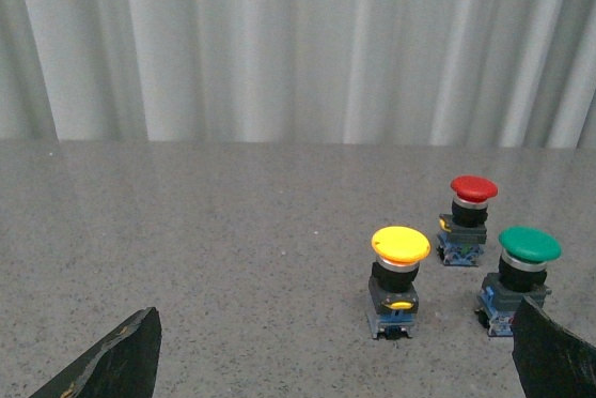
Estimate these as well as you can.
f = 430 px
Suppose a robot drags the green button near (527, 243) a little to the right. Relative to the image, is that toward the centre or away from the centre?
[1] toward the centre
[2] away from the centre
[2]

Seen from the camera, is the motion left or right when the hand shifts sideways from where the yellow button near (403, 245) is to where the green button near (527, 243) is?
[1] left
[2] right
[2]

